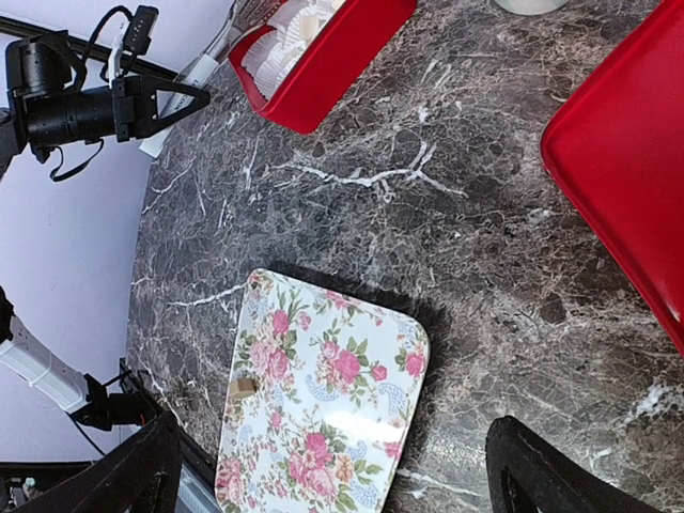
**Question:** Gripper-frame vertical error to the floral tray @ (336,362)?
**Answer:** Down 11 centimeters.

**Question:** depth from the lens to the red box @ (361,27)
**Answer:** 27 centimeters.

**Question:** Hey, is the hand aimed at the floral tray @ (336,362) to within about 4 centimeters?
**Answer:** No.

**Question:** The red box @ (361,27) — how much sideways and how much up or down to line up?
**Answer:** Right 2 centimeters and up 15 centimeters.

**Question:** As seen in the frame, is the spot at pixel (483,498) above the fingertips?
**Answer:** No.

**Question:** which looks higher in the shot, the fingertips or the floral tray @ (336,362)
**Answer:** The floral tray @ (336,362).

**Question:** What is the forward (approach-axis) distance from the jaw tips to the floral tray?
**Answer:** 16 centimeters.

